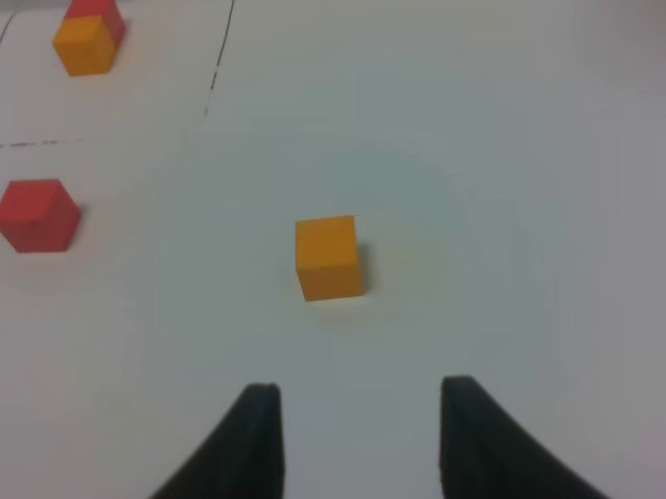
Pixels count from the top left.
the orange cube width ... 40 mm
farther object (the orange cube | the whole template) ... The whole template
